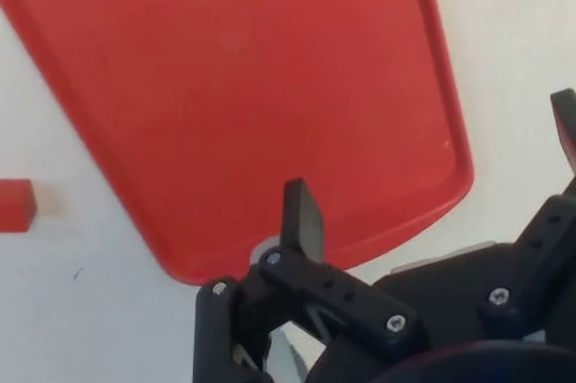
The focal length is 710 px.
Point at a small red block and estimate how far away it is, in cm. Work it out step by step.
Pixel: (7, 203)
Edge pixels: (8, 179), (8, 232)
Apparent size = 232 - 179 = 53 px
Physical size: about 3.9 cm
Depth = focal length * physical size / apparent size = 710 * 3.9 / 53 = 52.2 cm
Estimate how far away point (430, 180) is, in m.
0.557
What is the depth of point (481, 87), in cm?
51.2
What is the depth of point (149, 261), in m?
0.586
